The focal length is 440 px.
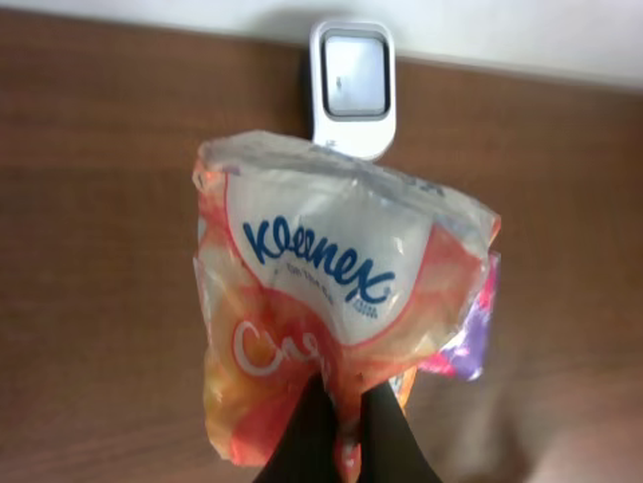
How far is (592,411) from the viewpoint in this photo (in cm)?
53.7

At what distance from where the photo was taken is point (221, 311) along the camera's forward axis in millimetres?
101

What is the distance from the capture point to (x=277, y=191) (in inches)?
3.43

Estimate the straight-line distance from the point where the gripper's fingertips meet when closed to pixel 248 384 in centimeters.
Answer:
2.3

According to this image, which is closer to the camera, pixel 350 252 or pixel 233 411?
pixel 350 252

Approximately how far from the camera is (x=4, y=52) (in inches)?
16.16

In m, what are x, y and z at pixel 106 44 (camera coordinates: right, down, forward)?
(-0.208, -0.191, 0.436)

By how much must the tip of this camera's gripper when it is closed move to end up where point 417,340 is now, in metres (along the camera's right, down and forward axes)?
(0.012, -0.015, -0.013)

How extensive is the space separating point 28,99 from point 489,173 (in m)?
0.500

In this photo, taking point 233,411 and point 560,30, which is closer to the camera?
point 233,411

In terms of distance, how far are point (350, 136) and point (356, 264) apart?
36.7 centimetres

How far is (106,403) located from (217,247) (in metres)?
0.364

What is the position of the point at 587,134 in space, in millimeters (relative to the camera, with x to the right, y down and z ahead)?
(388, -156, 604)

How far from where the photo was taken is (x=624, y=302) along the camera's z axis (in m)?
0.580

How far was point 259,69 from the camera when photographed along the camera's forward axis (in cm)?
47.7

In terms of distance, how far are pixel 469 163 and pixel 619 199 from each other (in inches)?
10.31

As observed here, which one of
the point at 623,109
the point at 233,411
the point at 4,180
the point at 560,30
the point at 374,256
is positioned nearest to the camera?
the point at 374,256

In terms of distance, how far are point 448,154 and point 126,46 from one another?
0.370 m

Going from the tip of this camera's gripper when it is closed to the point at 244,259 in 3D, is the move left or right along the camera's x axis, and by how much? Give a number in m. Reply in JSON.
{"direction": "left", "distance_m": 0.022}

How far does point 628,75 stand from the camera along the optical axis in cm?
61.7

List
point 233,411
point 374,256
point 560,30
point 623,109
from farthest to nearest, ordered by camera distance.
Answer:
point 623,109
point 560,30
point 233,411
point 374,256

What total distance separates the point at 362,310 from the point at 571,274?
581 mm

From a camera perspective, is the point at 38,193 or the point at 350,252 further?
the point at 38,193

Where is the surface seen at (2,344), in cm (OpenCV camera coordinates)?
(-26.4, 8.5, 37.8)

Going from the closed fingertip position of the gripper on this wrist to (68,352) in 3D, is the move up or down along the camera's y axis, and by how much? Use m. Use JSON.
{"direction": "down", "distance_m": 0.062}

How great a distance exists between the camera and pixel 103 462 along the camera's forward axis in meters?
0.384

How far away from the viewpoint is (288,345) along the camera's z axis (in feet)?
0.309
